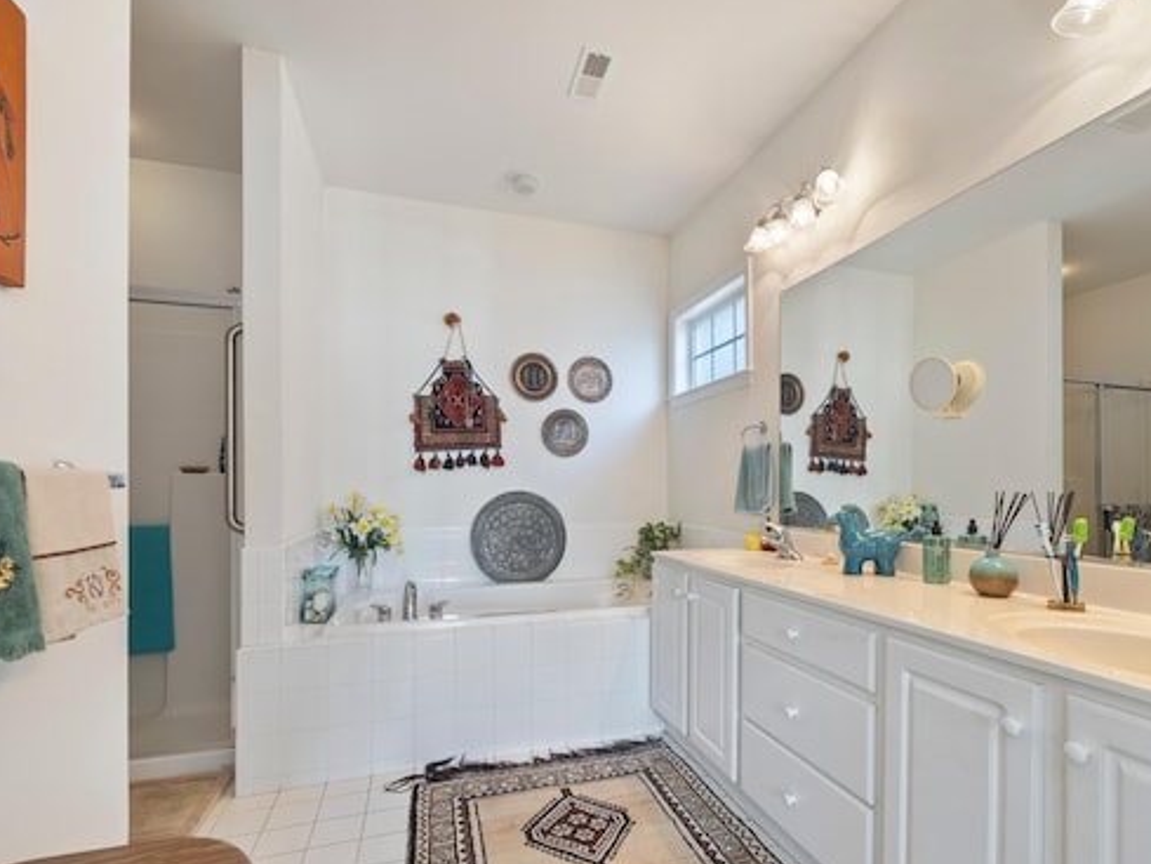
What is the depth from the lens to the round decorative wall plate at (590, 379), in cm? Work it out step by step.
Edge pixels: (590, 355), (590, 404)
True span across the view ≈ 30.7 cm
Apparent span = 404 - 355 = 49 px
Focal length ≈ 570 px
Distance from the camera = focal length * true span / apparent span = 570 * 30.7 / 49 = 357.1 cm
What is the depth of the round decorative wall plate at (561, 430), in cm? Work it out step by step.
Edge pixels: (564, 408), (564, 458)
True span across the view ≈ 31.2 cm
Apparent span = 458 - 408 = 50 px
Distance from the camera = focal length * true span / apparent span = 570 * 31.2 / 50 = 355.7 cm
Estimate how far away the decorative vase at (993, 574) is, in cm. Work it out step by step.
Edge pixels: (968, 575), (1018, 575)
True span across the view ≈ 13.7 cm
Apparent span = 1018 - 968 = 50 px
Distance from the camera = focal length * true span / apparent span = 570 * 13.7 / 50 = 156.2 cm
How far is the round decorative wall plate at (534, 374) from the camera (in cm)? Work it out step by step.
Edge pixels: (534, 352), (534, 401)
True span across the view ≈ 30.4 cm
Apparent span = 401 - 352 = 49 px
Distance from the camera = focal length * true span / apparent span = 570 * 30.4 / 49 = 353.6 cm
